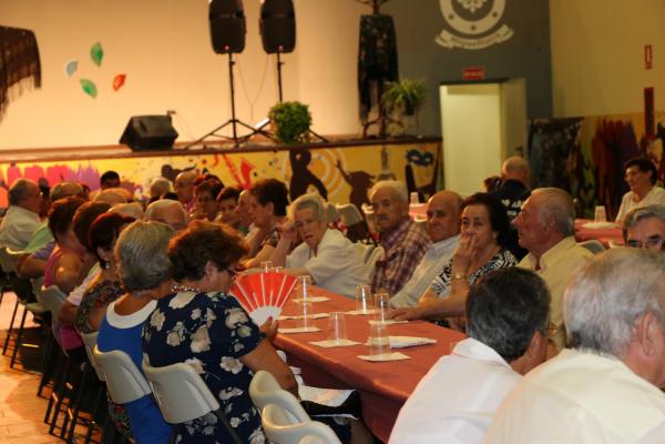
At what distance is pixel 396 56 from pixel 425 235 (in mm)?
8908

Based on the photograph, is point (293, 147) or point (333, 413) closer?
point (333, 413)

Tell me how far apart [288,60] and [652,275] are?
16575mm

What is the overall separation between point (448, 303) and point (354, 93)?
1144 cm

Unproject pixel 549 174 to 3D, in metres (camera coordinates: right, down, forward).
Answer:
(2.82, -0.61, 14.66)

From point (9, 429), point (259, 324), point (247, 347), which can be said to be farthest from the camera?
point (9, 429)

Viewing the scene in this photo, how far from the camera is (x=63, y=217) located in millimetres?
7066

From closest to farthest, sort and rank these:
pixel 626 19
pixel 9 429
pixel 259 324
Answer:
pixel 259 324 → pixel 9 429 → pixel 626 19

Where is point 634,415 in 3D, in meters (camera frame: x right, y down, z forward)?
(0.54, 0.35, 2.02)

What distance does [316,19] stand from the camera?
17.0 m

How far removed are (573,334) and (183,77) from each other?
16135mm

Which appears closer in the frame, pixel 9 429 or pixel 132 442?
pixel 132 442

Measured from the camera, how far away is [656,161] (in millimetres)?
11867

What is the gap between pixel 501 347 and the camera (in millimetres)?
2711

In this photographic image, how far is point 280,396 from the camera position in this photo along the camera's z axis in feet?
9.89

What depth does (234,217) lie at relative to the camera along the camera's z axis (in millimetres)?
9102

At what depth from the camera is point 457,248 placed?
18.2 ft

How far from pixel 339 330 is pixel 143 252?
0.86 meters

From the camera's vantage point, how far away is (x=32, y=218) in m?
10.1

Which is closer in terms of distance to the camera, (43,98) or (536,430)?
(536,430)

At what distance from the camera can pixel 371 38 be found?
48.9 ft

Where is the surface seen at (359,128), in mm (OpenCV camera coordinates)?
(393, -1357, 16344)

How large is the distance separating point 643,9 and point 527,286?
10.3 meters
